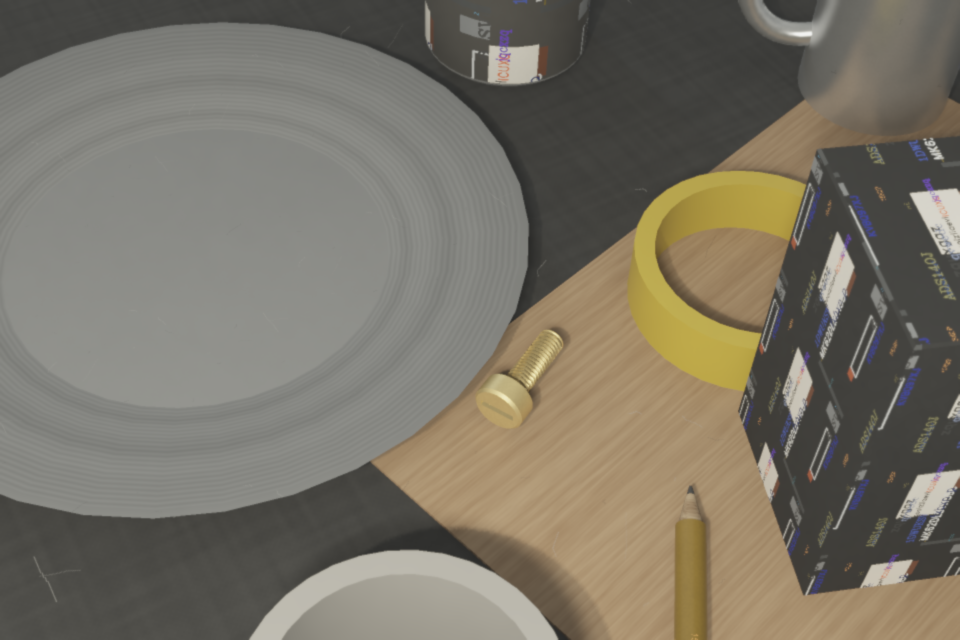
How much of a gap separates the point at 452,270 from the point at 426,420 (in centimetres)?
7.5

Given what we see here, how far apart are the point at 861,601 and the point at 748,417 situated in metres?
0.073

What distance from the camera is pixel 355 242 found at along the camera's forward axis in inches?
19.86

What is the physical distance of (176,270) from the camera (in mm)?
493

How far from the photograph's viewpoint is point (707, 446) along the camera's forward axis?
451 millimetres

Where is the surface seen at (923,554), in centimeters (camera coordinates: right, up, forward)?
(13.9, -7.4, 40.4)

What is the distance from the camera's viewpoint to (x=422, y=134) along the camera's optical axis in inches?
20.95

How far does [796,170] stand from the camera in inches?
21.41

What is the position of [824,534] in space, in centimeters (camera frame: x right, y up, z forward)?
(10.4, -6.5, 38.9)

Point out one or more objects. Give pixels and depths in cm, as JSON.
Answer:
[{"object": "bolt", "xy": [513, 389], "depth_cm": 44.2}]

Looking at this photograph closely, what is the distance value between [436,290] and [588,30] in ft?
0.617

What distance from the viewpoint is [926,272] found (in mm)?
334

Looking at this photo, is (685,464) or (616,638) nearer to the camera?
(616,638)

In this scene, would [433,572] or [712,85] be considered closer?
[433,572]

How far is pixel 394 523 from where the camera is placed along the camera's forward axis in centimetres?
42.9

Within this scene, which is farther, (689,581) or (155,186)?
(155,186)

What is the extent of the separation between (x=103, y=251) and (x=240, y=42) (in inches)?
4.81

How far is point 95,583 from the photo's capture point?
0.412 m
